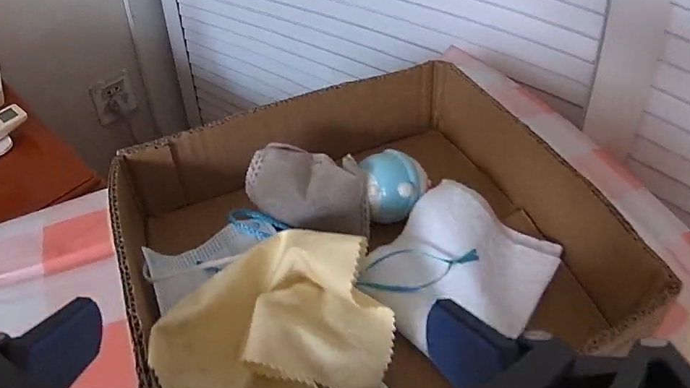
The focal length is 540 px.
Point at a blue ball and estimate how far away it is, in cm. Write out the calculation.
Position in the image: (397, 178)
Opposite edges: (388, 149), (404, 218)
Span in the image = sqrt((404 - 388)^2 + (218 - 149)^2) = 71 px
Actual span ≈ 4.5 cm
Distance = focal length * actual span / span in the image = 540 * 4.5 / 71 = 34.2 cm
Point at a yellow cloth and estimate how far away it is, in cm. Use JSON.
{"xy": [244, 355], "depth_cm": 24.1}
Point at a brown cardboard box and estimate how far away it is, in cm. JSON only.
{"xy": [176, 188], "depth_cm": 37.7}
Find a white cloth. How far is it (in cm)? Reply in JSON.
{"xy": [501, 286], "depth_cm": 28.4}
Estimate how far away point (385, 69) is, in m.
0.65
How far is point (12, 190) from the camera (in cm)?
54.3
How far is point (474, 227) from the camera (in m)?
0.30
